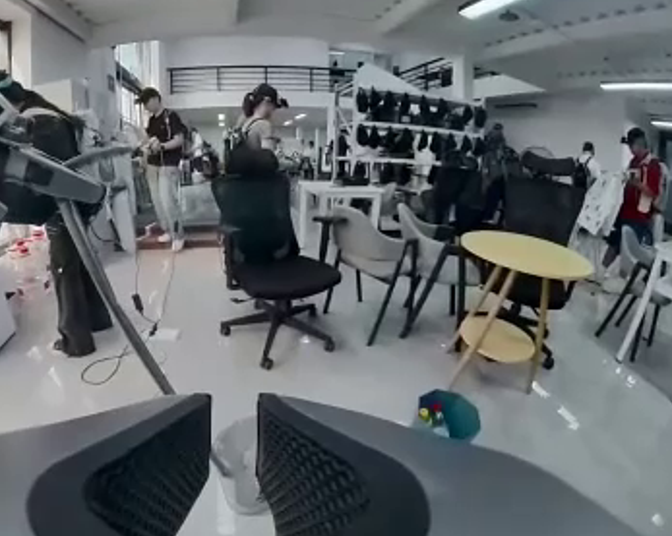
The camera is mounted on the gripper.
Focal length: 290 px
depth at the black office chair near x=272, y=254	178cm
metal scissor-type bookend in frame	N
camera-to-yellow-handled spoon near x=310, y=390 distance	not found
